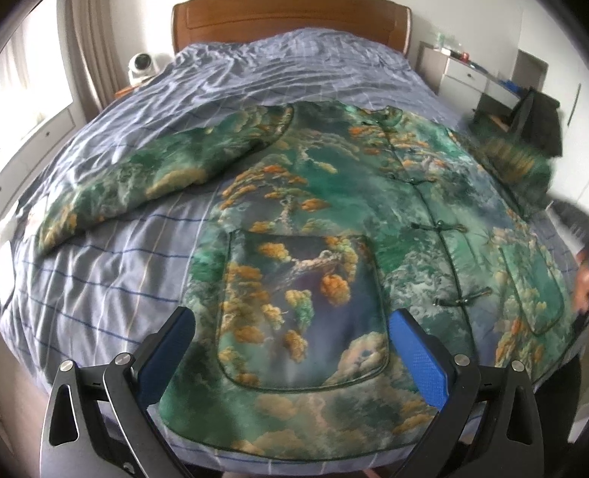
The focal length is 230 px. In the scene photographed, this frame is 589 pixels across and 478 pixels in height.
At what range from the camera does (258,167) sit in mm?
287

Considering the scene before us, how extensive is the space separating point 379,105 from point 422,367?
704mm

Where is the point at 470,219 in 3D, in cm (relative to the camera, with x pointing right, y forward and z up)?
(23.2, 24.4, 2.7)

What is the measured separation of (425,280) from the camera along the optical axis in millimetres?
192

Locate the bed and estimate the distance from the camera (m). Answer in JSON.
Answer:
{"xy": [103, 280], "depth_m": 0.207}

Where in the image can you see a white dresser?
(466,77)

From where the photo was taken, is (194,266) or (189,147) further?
(189,147)

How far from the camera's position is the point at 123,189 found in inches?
9.76

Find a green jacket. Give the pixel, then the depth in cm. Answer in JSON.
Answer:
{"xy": [330, 219], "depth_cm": 23.4}

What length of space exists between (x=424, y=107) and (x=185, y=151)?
799 mm

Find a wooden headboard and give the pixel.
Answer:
(292, 23)

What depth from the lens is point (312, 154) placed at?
12.78 inches

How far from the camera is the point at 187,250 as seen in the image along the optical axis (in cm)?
23.3

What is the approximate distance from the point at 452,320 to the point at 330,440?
0.466ft

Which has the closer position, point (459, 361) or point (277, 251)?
point (459, 361)

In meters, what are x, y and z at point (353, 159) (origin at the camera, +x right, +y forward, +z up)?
(0.088, 0.329, 0.119)

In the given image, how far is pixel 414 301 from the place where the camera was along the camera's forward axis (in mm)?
179

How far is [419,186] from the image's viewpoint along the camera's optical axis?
0.303 metres

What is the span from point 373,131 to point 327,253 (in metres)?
0.325

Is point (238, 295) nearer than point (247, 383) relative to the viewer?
No

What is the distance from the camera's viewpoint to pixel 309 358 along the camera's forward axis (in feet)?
0.494
